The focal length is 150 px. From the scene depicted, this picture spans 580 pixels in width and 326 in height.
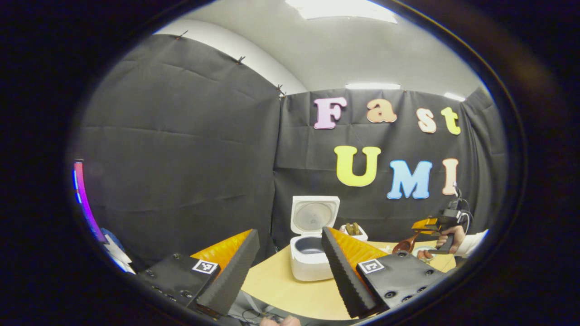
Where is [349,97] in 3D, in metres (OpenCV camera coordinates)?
(0.541, -0.721, 1.123)

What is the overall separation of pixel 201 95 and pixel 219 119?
242mm

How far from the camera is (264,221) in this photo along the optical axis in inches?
47.61

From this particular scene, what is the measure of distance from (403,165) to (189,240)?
1584 millimetres

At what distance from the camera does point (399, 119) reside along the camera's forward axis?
0.875m

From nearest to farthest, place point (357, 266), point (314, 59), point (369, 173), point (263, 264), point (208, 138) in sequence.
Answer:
point (357, 266) < point (263, 264) < point (208, 138) < point (369, 173) < point (314, 59)

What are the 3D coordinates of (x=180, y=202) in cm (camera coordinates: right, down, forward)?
(-61.8, 23.3, 61.5)

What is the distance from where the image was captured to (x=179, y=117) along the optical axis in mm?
593

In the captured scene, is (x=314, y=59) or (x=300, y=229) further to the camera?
(x=314, y=59)

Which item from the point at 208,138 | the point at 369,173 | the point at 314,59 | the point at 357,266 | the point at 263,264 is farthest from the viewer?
the point at 314,59

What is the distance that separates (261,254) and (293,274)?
0.816 metres

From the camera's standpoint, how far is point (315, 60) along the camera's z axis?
212.0 cm

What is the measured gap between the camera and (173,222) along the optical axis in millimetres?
550

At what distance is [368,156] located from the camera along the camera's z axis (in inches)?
39.19

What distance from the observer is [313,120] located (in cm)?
127.2

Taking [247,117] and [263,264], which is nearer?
[263,264]

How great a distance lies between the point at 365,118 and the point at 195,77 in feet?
4.352

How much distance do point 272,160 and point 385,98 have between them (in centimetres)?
125.1

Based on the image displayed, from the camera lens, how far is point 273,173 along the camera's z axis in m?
1.371

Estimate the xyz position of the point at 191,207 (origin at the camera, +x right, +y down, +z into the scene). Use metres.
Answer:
(-0.583, 0.277, 0.672)

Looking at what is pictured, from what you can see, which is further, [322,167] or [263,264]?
[322,167]

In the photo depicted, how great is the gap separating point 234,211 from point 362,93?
61.63 inches

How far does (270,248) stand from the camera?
125.5 centimetres
